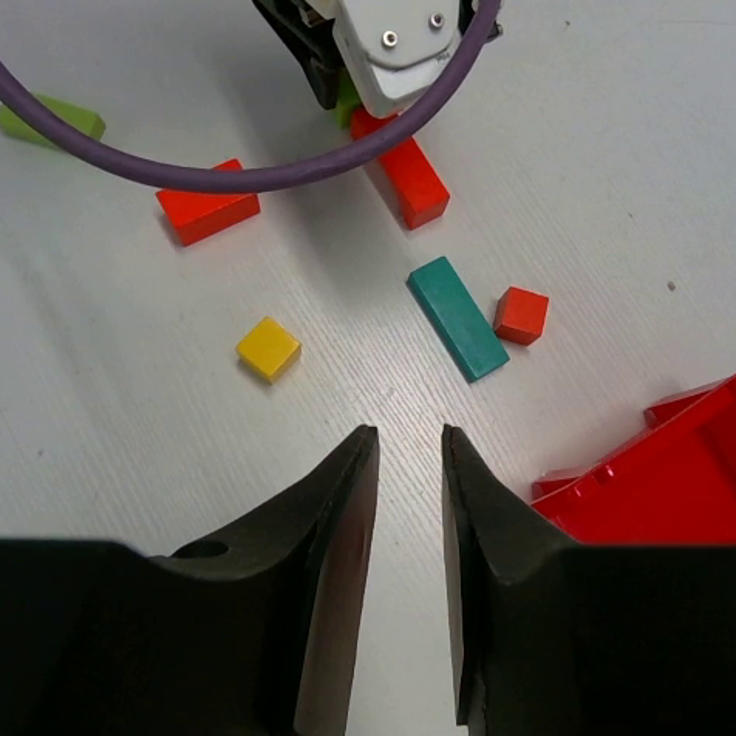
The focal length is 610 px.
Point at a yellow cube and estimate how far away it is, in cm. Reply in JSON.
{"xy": [268, 348], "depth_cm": 32.5}
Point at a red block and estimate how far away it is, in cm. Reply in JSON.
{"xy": [195, 214], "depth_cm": 33.3}
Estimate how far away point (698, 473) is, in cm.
37.6
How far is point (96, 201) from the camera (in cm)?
34.8
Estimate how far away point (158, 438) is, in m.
0.327
